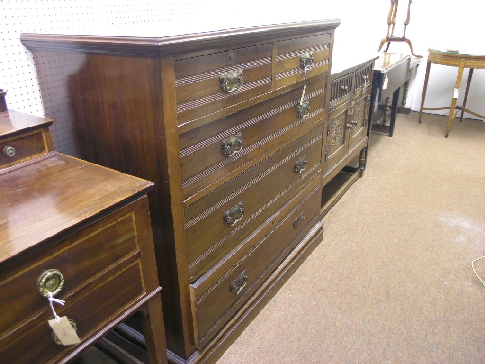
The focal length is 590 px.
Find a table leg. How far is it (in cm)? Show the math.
Pixel: (454, 98)
Opposite edges: (445, 137), (463, 59)
Size in pixels = √((463 - 445)² + (137 - 59)²) = 80 px
Real size ≈ 60.5 cm
Depth = focal length · real size / size in pixels = 590 · 60.5 / 80 = 446.2 cm
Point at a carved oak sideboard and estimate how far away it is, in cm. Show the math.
Pixel: (347, 130)
Opposite edges: (324, 214), (359, 63)
Size in pixels = √((359 - 324)² + (214 - 63)²) = 155 px
Real size ≈ 92.0 cm
Depth = focal length · real size / size in pixels = 590 · 92.0 / 155 = 350.2 cm
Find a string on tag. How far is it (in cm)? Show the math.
Pixel: (304, 84)
Opposite edges: (300, 104), (307, 66)
Size in pixels = √((307 - 300)² + (104 - 66)²) = 39 px
Real size ≈ 16.4 cm
Depth = focal length · real size / size in pixels = 590 · 16.4 / 39 = 248.1 cm
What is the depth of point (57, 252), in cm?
173.6
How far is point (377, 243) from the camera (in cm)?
315.9
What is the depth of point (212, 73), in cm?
206.7
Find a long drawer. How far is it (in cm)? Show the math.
Pixel: (250, 266)
Opposite edges: (195, 336), (320, 190)
Size in pixels = √((320 - 195)² + (336 - 190)²) = 192 px
Real size ≈ 82.0 cm
Depth = focal length · real size / size in pixels = 590 · 82.0 / 192 = 252.0 cm
